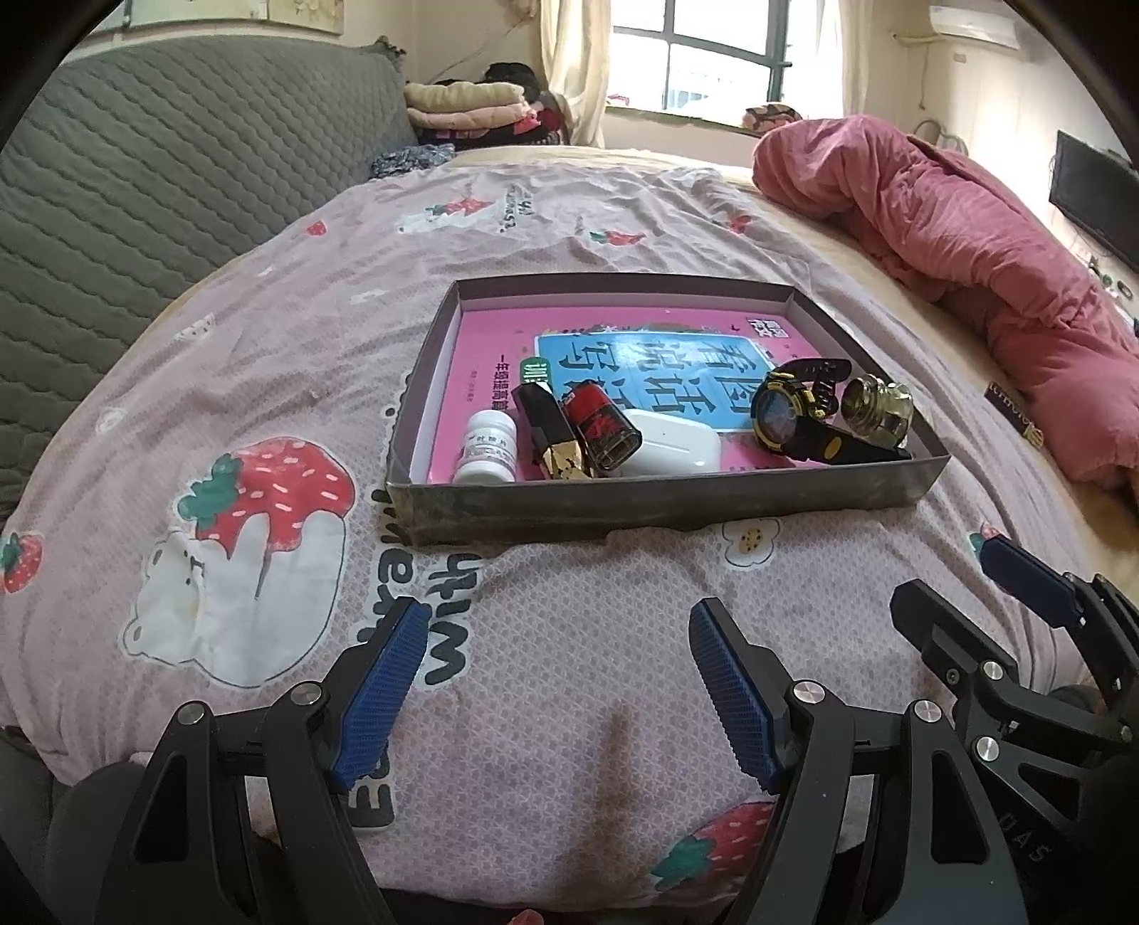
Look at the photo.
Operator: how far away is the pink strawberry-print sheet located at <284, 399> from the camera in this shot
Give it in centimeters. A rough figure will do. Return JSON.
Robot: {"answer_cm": 26}
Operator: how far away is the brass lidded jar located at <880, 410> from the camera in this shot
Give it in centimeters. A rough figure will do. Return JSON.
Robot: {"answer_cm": 20}
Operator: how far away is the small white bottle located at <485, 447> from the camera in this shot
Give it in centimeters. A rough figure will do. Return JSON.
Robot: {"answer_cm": 19}
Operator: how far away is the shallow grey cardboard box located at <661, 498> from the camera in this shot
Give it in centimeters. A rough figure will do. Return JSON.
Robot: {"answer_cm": 18}
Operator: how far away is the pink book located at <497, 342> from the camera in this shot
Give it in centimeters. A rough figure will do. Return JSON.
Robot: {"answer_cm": 30}
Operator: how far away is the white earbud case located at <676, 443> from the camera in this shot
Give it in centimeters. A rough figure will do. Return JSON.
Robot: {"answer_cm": 20}
